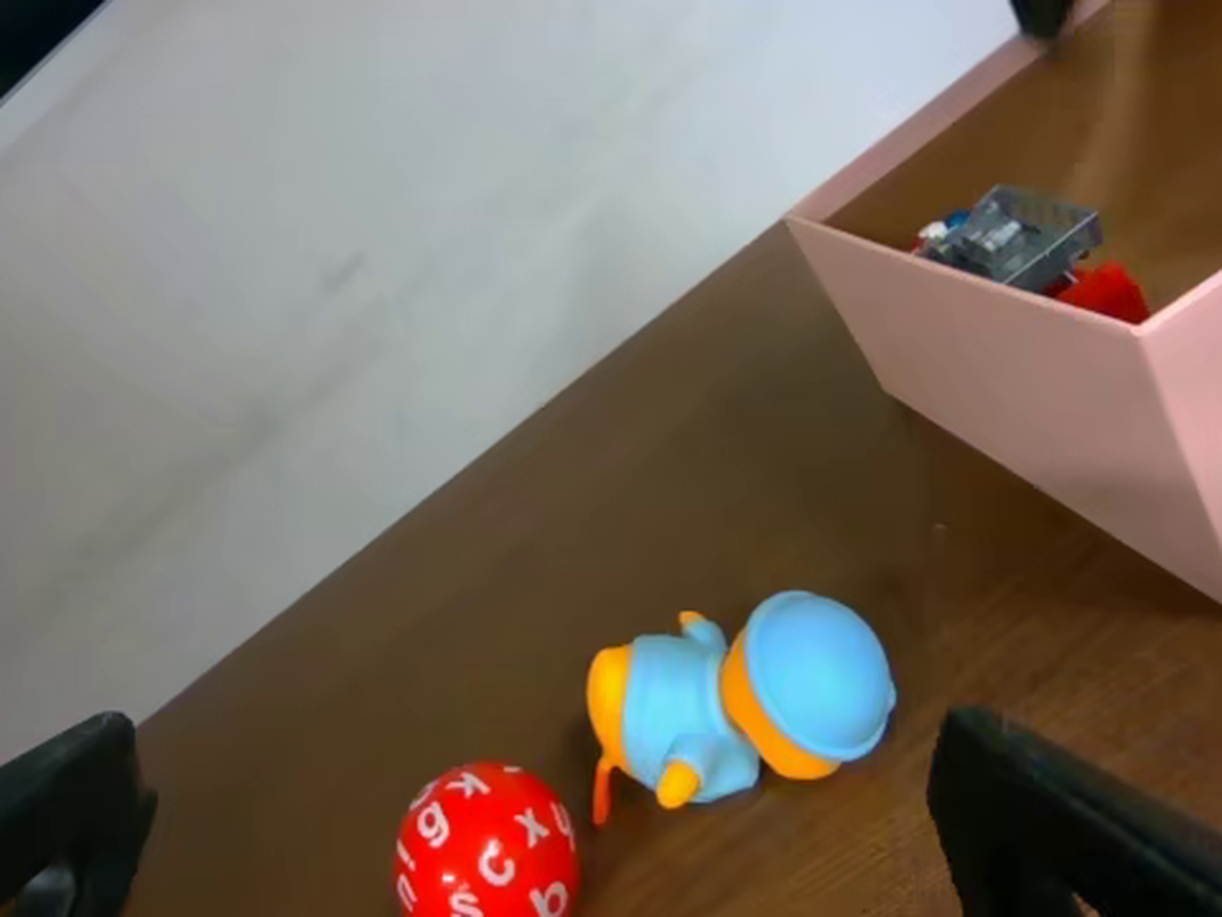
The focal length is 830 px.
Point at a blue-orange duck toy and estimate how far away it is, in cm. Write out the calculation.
Pixel: (706, 709)
Edges: (595, 728), (886, 666)
Apparent span = √((886 − 595)² + (728 − 666)²) = 298 px
Real span ≈ 10.1 cm
Distance from the camera = focal length × real span ÷ apparent span = 830 × 10.1 ÷ 298 = 28.1 cm
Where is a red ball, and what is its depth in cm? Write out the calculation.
Pixel: (484, 864)
Edges: (400, 839), (574, 839)
Apparent span = 574 − 400 = 174 px
Real span ≈ 5.8 cm
Distance from the camera = focal length × real span ÷ apparent span = 830 × 5.8 ÷ 174 = 27.7 cm
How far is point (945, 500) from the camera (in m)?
0.322
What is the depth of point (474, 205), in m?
0.573
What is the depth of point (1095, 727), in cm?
22.8
